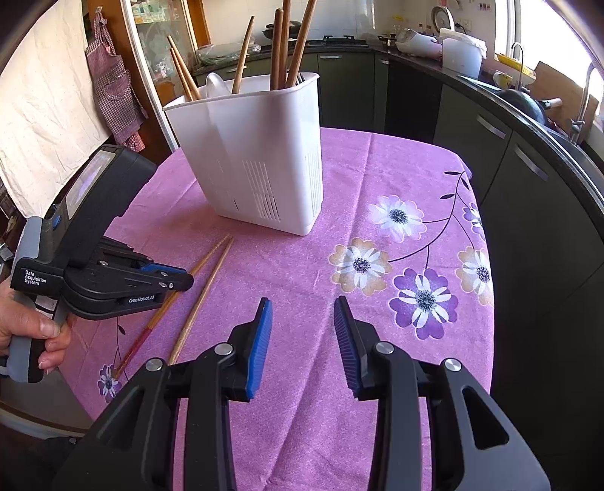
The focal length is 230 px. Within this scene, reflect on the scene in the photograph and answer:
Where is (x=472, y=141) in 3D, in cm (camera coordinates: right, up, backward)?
(56.3, 35.0, -54.3)

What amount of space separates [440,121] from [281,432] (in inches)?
40.76

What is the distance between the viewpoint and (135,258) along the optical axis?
0.180 m

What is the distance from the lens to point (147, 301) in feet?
0.437

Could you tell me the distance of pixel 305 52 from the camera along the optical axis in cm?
114.0

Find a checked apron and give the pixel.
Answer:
[113, 87]

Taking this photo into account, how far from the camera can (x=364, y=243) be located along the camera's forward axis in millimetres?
238

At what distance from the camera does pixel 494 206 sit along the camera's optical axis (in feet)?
1.668

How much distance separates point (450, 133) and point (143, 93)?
57.44 inches

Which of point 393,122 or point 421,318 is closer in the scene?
point 421,318

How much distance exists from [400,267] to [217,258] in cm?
19.4

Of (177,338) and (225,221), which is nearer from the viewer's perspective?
(177,338)

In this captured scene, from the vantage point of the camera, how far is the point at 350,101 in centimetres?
144.8

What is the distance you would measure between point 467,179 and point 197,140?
0.373 m

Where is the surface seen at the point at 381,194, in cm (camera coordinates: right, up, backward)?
(10.5, 7.0, -28.0)

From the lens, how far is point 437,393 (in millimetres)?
58

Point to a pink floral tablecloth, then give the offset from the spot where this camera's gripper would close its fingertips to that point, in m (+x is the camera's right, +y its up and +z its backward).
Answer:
(378, 170), offset (0.112, 0.151, -0.182)

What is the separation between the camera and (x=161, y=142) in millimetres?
1074

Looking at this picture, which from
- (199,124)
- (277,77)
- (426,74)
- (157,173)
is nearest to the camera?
(277,77)
